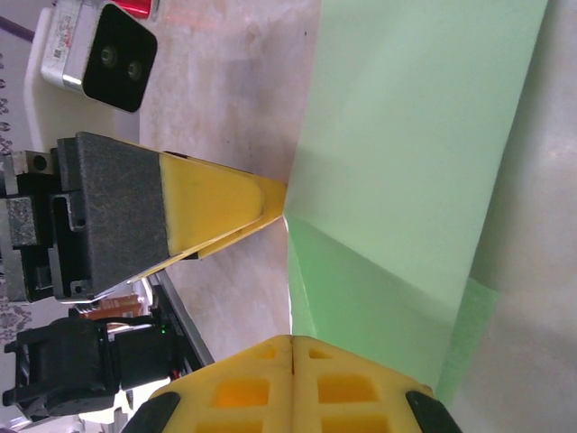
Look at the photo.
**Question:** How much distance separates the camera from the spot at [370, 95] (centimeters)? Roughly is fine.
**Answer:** Approximately 14 cm.

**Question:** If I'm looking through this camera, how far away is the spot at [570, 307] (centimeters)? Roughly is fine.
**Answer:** About 9 cm.

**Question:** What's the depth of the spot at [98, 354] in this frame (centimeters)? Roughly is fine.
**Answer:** Estimated at 35 cm.

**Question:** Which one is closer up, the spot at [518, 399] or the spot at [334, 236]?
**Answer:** The spot at [518, 399] is nearer.

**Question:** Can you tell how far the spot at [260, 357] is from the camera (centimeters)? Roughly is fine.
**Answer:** 8 cm or so.

